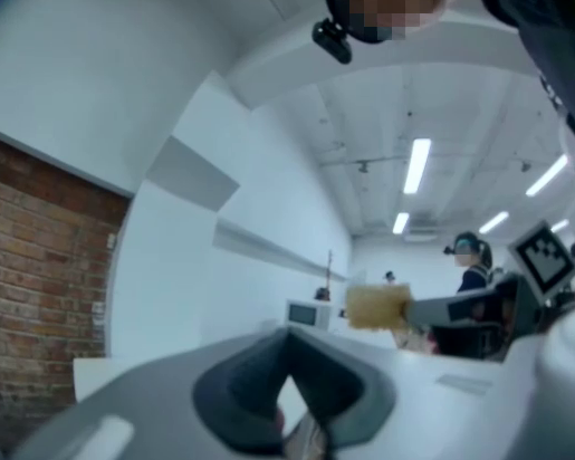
I need to know: is the point at (272, 307) nearer the camera than the point at (370, 289) is?
=> No
I need the depth offset of the point at (309, 212) relative to the point at (222, 103), please.
=> 1353 mm
Nearer to camera: the point at (200, 105), or the point at (232, 237)?
=> The point at (200, 105)
Depth of the point at (169, 323) from the viewer?
=> 581 mm
